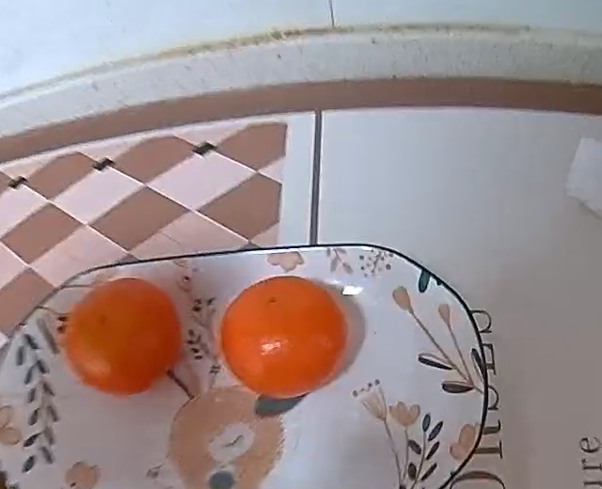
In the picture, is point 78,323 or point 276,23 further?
point 276,23

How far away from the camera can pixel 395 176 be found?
0.390 meters

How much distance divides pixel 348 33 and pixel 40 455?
1.176ft

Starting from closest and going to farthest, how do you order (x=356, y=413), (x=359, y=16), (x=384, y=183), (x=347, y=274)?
(x=356, y=413) < (x=347, y=274) < (x=384, y=183) < (x=359, y=16)

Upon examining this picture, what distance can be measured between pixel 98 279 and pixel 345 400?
16.9cm

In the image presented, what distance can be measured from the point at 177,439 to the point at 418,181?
0.736 ft

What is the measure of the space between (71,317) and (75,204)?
0.514 ft

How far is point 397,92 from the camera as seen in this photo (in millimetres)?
441

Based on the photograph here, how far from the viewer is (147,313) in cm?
29.1

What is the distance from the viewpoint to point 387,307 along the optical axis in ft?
1.039

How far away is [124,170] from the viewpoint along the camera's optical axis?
0.436 m

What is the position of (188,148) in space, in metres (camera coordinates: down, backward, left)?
(-0.076, -0.438, 0.085)

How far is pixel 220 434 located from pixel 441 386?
0.389 feet

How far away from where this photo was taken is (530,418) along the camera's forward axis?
280 millimetres

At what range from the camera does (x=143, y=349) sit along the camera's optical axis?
11.24 inches

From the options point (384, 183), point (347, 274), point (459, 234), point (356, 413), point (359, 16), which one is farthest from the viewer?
point (359, 16)

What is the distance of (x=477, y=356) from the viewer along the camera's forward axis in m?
0.274

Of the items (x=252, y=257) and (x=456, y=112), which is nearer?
(x=252, y=257)

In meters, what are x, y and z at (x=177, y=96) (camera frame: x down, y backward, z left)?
(-0.127, -0.470, 0.102)

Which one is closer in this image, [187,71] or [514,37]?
[514,37]

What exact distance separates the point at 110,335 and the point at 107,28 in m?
0.269

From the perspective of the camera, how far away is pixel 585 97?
1.384ft

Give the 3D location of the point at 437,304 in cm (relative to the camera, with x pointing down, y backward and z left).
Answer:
(3.0, -30.1, -7.2)
